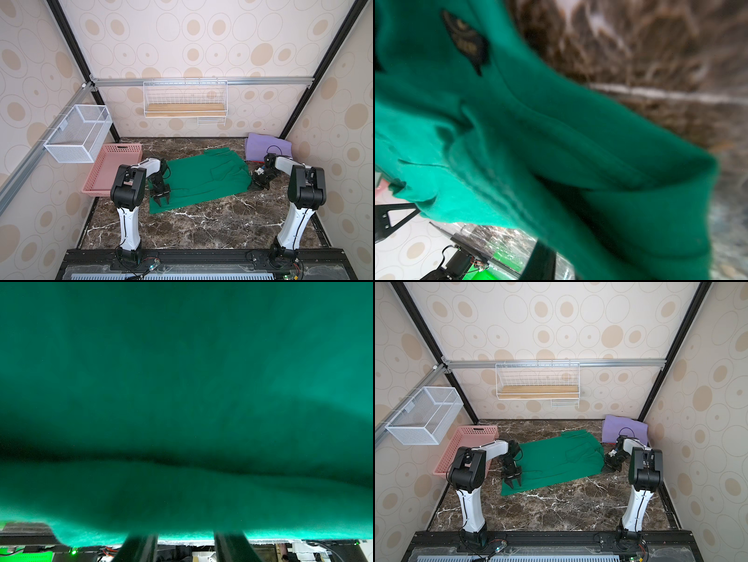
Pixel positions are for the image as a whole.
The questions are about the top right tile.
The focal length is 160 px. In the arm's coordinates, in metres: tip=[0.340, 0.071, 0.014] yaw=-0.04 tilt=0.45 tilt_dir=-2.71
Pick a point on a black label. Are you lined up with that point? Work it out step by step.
Black label: at (468, 41)
Where the gripper would land: (569, 219)
Error right in the picture ≈ -0.038 m
Error up in the picture ≈ 0.090 m
Picture right, in the arm's axes = (cos(yaw), sin(yaw)) = (cos(-0.04), sin(-0.04)) = (0.999, -0.040)
Picture up, in the arm's axes = (-sin(yaw), cos(yaw)) = (0.040, 0.999)
Move = error right * picture right + error up * picture up = -0.038 * (0.999, -0.040) + 0.090 * (0.040, 0.999) = (-0.034, 0.091) m
Target = tip + move = (0.340, 0.071) + (-0.034, 0.091) = (0.306, 0.162) m
Distance to move = sqrt((-0.034)^2 + 0.091^2) = 0.097 m
Lined up (within 0.02 m)? 0.097 >= 0.02, so no
